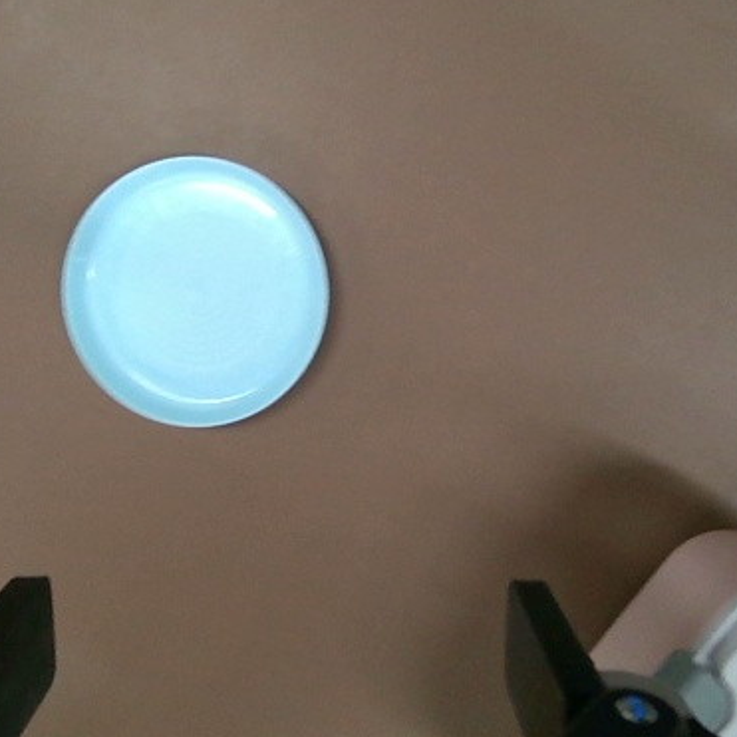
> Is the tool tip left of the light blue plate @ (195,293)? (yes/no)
No.
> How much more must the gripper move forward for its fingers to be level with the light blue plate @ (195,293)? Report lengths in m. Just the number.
0.383
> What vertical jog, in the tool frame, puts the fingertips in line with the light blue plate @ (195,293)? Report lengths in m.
up by 0.056
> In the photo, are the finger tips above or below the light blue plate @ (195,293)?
Below.
